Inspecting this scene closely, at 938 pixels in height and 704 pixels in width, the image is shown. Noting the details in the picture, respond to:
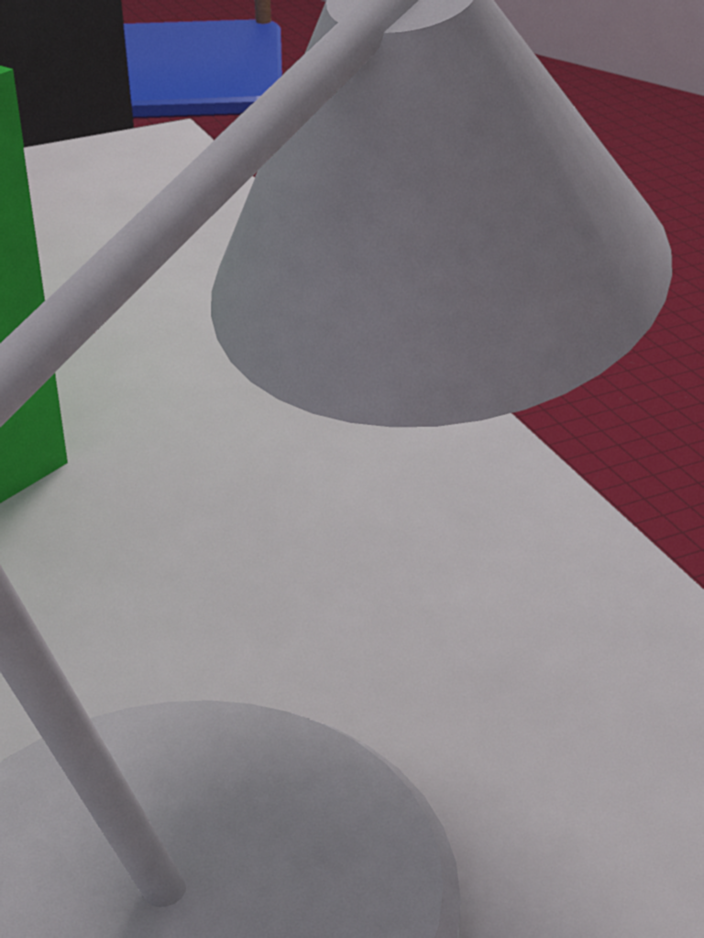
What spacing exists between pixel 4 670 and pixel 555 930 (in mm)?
188

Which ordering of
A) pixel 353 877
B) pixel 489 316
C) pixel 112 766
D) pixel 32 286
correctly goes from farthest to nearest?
pixel 32 286
pixel 353 877
pixel 489 316
pixel 112 766

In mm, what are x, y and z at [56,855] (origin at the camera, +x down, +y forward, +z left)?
(111, 445, 85)

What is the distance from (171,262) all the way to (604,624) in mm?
360

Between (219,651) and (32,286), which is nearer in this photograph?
(219,651)

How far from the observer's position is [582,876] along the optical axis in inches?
18.05

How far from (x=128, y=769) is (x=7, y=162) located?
23.7 cm

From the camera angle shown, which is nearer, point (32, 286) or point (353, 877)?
point (353, 877)

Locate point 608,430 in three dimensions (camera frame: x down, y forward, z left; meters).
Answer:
(-0.062, 2.470, -0.409)

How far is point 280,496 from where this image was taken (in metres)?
0.631

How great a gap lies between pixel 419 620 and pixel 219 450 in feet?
0.469

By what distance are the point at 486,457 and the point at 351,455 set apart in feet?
0.186

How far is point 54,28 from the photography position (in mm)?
1105

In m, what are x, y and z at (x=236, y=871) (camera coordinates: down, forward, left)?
(0.114, 0.439, 0.033)

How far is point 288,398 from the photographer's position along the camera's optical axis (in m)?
0.431

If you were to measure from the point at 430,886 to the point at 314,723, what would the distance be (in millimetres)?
75

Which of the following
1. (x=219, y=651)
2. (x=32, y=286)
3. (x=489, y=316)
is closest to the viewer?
(x=489, y=316)

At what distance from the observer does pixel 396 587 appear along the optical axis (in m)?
0.578

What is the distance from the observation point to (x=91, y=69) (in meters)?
1.131

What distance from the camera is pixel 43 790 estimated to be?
467mm

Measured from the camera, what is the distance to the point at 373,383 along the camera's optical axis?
417 millimetres

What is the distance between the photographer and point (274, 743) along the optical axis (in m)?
0.482
